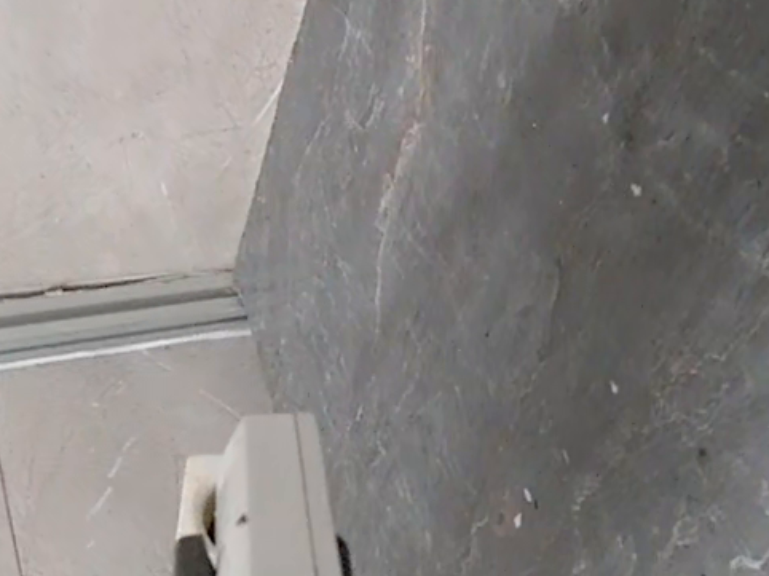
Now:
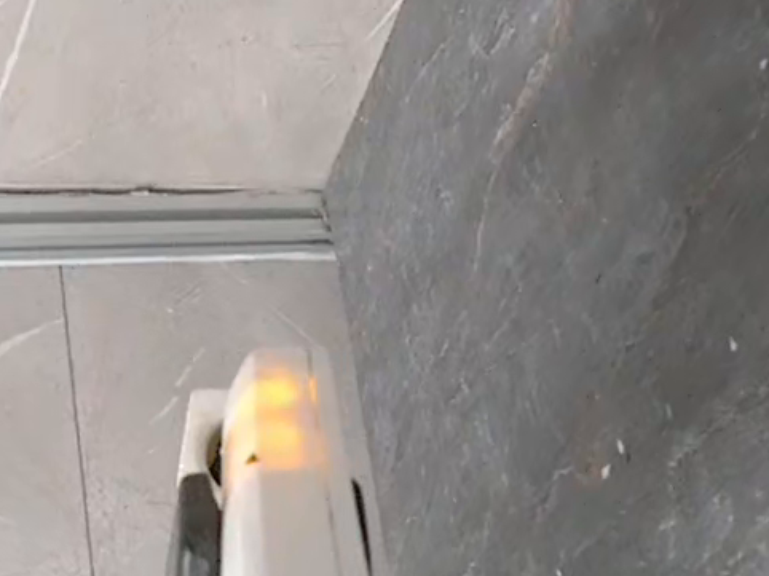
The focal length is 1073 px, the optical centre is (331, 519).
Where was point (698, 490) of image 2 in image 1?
[601, 531]
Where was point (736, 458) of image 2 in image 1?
[632, 497]
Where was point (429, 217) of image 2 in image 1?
[331, 288]
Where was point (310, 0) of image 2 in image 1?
[194, 91]
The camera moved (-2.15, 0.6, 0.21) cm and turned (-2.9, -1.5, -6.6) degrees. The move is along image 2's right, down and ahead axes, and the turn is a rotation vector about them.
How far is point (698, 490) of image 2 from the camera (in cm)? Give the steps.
In image 1: (601, 531)
Lens distortion: small
With the camera's turn undone = (601, 531) rotated by (2.9, 1.5, 6.6) degrees = (631, 509)
Disparity in x = 631 - 698 = -67 px
Pixels from centre = 631 - 331 = 300 px
Depth = (focal length × move right - pixels from centre × move ahead) / disparity = (1073 × (-2.15) - 300 × 0.21) / (-67) = (-2306.95 - 63) / (-67) = -2369.95 / (-67) = 35.4 cm
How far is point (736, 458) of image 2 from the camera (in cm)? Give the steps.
In image 1: (632, 497)
Lens distortion: small
With the camera's turn undone = (632, 497) rotated by (2.9, 1.5, 6.6) degrees = (667, 479)
Disparity in x = 667 - 736 = -69 px
Pixels from centre = 667 - 331 = 336 px
Depth = (focal length × move right - pixels from centre × move ahead) / disparity = (1073 × (-2.15) - 336 × 0.21) / (-69) = (-2306.95 - 70.56) / (-69) = -2377.51 / (-69) = 34.5 cm
